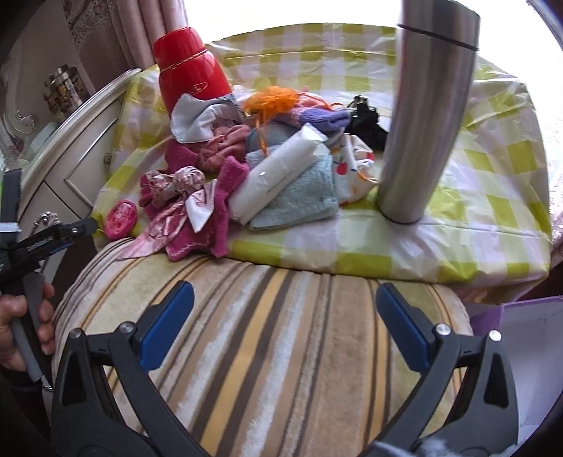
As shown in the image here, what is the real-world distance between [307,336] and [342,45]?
2.052 ft

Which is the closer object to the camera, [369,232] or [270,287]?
[270,287]

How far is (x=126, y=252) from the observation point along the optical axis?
202mm

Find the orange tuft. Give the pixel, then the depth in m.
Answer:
(274,100), 0.255 m

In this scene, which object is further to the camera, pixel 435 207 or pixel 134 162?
pixel 134 162

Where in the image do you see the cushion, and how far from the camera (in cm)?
(281, 334), 13.2 cm

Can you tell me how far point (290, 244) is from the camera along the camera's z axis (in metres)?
0.224

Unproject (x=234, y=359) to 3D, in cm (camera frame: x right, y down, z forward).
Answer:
(-3.3, 9.0, 11.5)

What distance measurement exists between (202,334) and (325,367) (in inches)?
3.39

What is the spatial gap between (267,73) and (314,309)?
1.796ft

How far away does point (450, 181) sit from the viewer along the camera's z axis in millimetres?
236

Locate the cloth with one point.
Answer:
[475,210]

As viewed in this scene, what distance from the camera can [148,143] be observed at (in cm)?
39.4

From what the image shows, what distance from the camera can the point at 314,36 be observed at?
1.415 ft

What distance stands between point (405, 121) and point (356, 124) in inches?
6.10

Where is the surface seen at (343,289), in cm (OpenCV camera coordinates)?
(5.0, 6.0, 17.1)

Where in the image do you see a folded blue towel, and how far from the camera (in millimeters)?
(299, 201), 226 millimeters

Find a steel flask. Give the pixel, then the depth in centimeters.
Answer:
(422, 116), 11.9 centimeters

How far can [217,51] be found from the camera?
49.2 cm

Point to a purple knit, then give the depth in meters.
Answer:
[323,117], 0.241 meters

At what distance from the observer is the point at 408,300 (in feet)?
0.502

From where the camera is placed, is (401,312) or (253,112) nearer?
(401,312)

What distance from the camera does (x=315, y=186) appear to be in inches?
8.68
